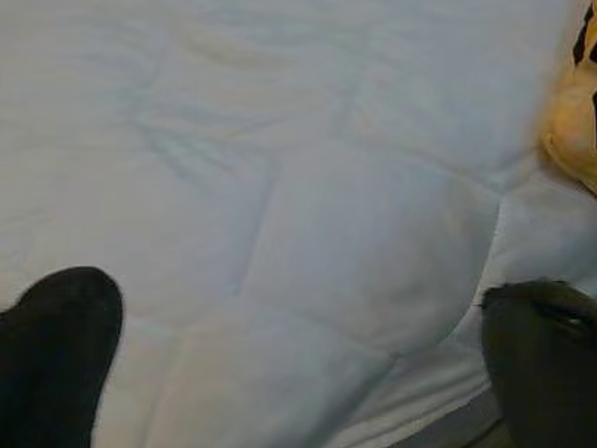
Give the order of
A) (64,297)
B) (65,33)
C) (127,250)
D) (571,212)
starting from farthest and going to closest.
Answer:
1. (65,33)
2. (571,212)
3. (127,250)
4. (64,297)

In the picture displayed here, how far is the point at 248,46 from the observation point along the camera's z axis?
371 millimetres

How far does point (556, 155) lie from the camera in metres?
0.33

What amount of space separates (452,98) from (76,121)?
0.700 feet

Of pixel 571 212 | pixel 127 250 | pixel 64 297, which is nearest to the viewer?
pixel 64 297

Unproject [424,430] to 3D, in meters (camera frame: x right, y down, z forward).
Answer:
(0.072, 0.120, 0.348)

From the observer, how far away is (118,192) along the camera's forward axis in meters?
0.31

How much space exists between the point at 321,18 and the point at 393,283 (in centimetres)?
17.8

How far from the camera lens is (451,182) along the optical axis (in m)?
0.32

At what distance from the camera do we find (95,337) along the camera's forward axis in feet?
0.29

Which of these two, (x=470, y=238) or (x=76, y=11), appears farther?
(x=76, y=11)

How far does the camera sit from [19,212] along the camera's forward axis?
31.0 centimetres

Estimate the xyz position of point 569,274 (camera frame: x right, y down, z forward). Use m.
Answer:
(0.149, 0.029, 0.344)

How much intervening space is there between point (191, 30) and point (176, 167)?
0.363 ft

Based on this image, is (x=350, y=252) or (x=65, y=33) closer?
(x=350, y=252)

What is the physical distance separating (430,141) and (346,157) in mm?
47

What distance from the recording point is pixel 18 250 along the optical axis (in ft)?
0.97

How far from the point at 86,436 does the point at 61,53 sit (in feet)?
1.14

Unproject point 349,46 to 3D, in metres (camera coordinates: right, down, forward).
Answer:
(0.030, -0.104, 0.366)

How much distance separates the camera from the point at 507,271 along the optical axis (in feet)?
1.07

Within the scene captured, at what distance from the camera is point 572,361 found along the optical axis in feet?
0.26

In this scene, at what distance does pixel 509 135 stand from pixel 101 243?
0.730 ft
